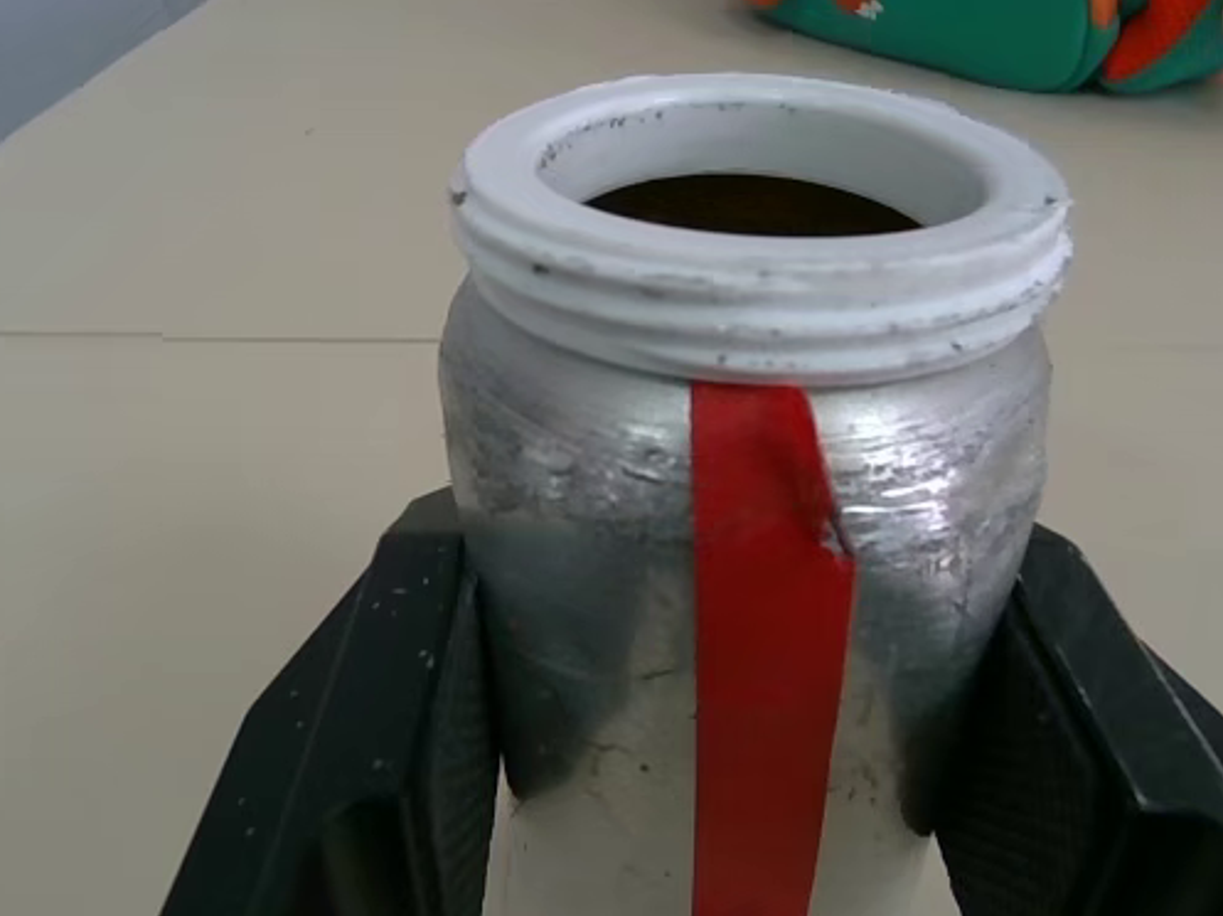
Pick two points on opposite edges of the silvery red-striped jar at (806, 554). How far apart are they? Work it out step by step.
Actual span ~ 3.8 cm
Edges: (468, 554), (1019, 554)
Apparent span = 1019 - 468 = 551 px
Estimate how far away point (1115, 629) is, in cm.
6.7
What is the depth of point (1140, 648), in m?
0.066
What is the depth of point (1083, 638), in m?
0.066
